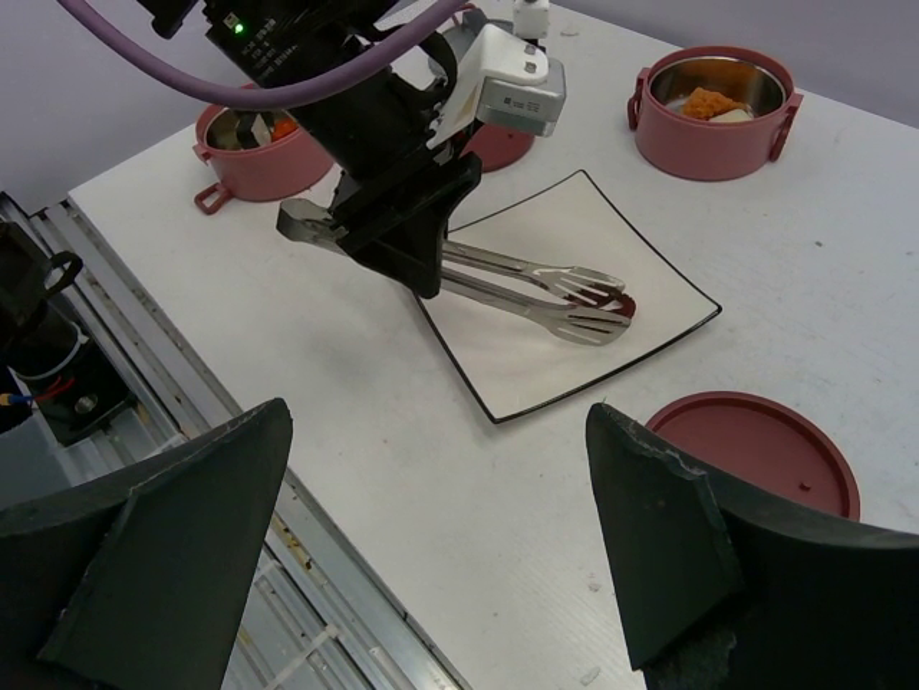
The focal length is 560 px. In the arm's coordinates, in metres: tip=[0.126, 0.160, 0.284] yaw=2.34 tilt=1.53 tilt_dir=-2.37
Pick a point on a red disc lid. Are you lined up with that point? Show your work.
Red disc lid: pixel (744, 434)
Where the gripper would land if lowered straight down: (500, 628)
Error right in the picture ≈ 0.186 m
Error up in the picture ≈ 0.126 m
Picture right, in the arm's axes = (cos(yaw), sin(yaw)) = (cos(2.34), sin(2.34)) = (-0.696, 0.718)
Picture up, in the arm's axes = (-sin(yaw), cos(yaw)) = (-0.718, -0.696)
Move = error right × picture right + error up × picture up = 0.186 × (-0.696, 0.718) + 0.126 × (-0.718, -0.696) = (-0.220, 0.046) m
New position = tip + move = (0.126, 0.160) + (-0.220, 0.046) = (-0.094, 0.206) m
Distance to move = √((-0.220)² + 0.046²) = 0.225 m
Lined up (within 0.02 m)? 0.225 ≥ 0.02, so no
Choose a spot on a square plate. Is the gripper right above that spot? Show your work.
Square plate: pixel (511, 362)
Where the gripper would land if lowered straight down: (500, 628)
Error right in the picture ≈ 0.017 m
Error up in the picture ≈ 0.200 m
Picture right, in the arm's axes = (cos(yaw), sin(yaw)) = (cos(2.34), sin(2.34)) = (-0.696, 0.718)
Picture up, in the arm's axes = (-sin(yaw), cos(yaw)) = (-0.718, -0.696)
Move = error right × picture right + error up × picture up = 0.017 × (-0.696, 0.718) + 0.200 × (-0.718, -0.696) = (-0.155, -0.127) m
New position = tip + move = (0.126, 0.160) + (-0.155, -0.127) = (-0.029, 0.033) m
Distance to move = √((-0.155)² + (-0.127)²) = 0.200 m
Lined up (within 0.02 m)? 0.200 ≥ 0.02, so no
